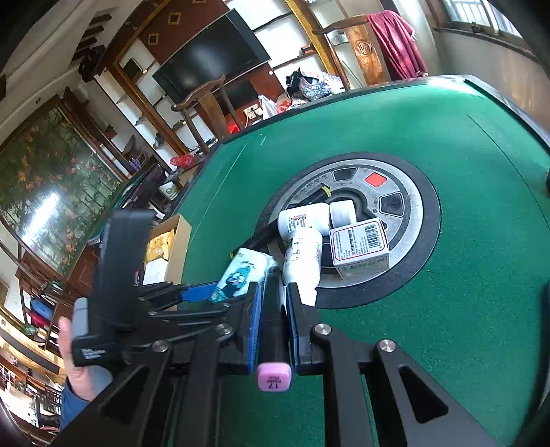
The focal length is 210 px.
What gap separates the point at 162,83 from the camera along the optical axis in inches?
68.42

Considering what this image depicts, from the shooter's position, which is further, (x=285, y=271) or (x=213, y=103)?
(x=213, y=103)

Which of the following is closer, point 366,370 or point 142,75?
point 366,370

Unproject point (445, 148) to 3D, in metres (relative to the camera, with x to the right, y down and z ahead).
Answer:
(0.234, -0.114, 0.199)

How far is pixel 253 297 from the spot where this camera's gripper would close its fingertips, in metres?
0.035

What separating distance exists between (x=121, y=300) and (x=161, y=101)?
9.656ft

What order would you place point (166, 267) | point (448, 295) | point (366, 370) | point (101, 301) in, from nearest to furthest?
1. point (366, 370)
2. point (101, 301)
3. point (448, 295)
4. point (166, 267)

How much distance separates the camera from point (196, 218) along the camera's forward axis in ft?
1.335

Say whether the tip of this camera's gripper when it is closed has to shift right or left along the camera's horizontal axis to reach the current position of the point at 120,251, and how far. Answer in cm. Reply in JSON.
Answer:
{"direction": "left", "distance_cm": 8.5}

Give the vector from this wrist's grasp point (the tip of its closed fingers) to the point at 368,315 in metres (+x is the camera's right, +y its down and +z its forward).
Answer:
(0.076, 0.030, 0.021)

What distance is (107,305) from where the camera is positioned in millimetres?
87

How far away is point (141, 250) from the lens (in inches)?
4.09

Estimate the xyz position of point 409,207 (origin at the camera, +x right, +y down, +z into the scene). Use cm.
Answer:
(14.2, -2.6, 18.6)

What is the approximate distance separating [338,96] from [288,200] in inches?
14.87

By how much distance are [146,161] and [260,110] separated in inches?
80.07

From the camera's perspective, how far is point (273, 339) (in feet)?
0.248

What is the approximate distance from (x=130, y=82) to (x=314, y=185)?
306.6 centimetres

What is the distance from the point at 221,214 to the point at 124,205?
149.1cm

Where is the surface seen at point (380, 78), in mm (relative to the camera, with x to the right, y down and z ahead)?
(558, -806, 778)

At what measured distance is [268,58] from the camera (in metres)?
1.486

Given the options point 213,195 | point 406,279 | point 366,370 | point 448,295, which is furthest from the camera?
point 213,195

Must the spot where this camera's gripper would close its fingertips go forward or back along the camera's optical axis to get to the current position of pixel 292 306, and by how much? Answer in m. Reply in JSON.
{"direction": "back", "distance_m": 0.041}

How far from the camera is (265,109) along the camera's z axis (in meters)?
1.667

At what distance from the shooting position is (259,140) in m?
0.512

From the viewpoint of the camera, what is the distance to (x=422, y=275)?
143mm

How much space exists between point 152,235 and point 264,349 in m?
0.402

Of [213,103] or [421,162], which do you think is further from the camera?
[213,103]
